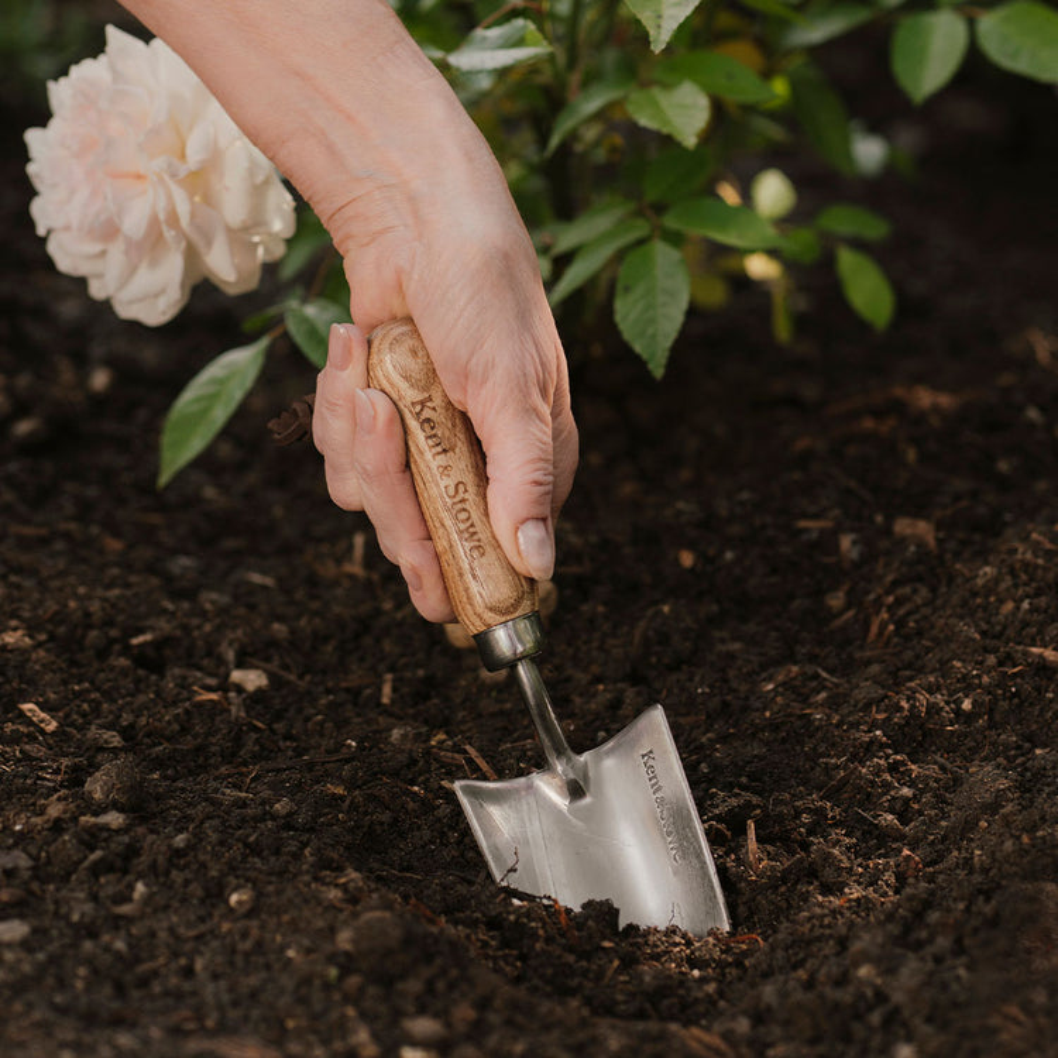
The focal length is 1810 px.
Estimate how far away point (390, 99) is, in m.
0.548
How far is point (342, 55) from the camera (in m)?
0.547
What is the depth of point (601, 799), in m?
0.573
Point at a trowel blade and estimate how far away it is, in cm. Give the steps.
Location: (605, 832)
Edge pixels: (459, 796), (710, 858)
Size in the image = sqrt((710 - 459)**2 + (858 - 796)**2) = 259 px
Actual size ~ 8.0 cm
Distance = focal length * actual size / size in the image = 1810 * 8.0 / 259 = 55.9 cm
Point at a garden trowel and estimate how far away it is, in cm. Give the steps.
Location: (576, 794)
Edge pixels: (373, 333), (656, 926)
Size in the image = sqrt((656 - 373)**2 + (926 - 333)**2) = 657 px
Actual size ~ 20.3 cm
Distance = focal length * actual size / size in the image = 1810 * 20.3 / 657 = 55.9 cm
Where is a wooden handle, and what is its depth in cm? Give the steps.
Location: (449, 483)
Edge pixels: (390, 325), (500, 624)
Size in the image = sqrt((500 - 390)**2 + (624 - 325)**2) = 319 px
Actual size ~ 9.8 cm
Distance = focal length * actual size / size in the image = 1810 * 9.8 / 319 = 55.6 cm
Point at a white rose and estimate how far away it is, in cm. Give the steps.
Location: (150, 184)
Edge pixels: (71, 68), (226, 291)
Size in the image = sqrt((226 - 71)**2 + (291 - 68)**2) = 272 px
Actual size ~ 9.2 cm
Distance = focal length * actual size / size in the image = 1810 * 9.2 / 272 = 61.2 cm
